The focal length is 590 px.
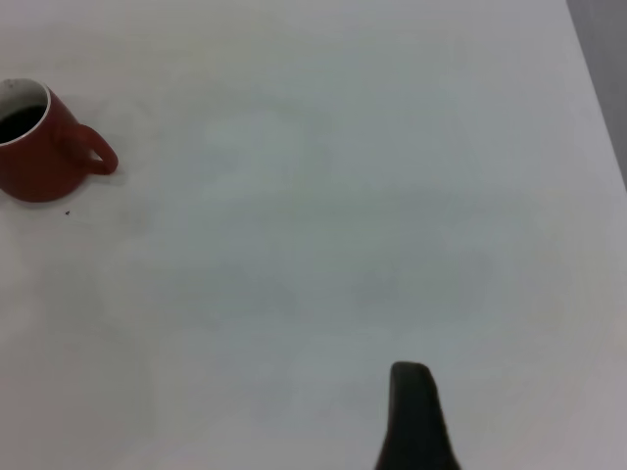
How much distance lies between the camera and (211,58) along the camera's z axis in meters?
0.653

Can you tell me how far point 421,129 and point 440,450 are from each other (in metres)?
0.528

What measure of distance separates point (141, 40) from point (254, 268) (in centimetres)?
31.8

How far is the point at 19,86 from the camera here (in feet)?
1.780

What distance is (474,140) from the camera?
0.587 m

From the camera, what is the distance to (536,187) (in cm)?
55.8

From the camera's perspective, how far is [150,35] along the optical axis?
67.4 centimetres

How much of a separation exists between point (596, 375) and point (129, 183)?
44.3cm

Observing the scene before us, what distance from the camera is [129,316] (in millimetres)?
512

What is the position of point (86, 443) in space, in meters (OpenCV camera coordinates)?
(-0.170, 0.156, 0.462)

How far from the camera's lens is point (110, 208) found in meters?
0.567

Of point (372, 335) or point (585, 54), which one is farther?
point (585, 54)

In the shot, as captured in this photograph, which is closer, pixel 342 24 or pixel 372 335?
pixel 372 335

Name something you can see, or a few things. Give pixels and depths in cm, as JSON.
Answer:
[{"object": "cup", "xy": [39, 151], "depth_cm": 51.0}]

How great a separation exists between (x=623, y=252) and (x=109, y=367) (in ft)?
1.470

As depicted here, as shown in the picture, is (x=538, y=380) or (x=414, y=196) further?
(x=414, y=196)

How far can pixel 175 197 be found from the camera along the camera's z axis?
0.569 m

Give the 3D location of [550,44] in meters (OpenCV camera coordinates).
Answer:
(0.259, -0.210, 0.644)
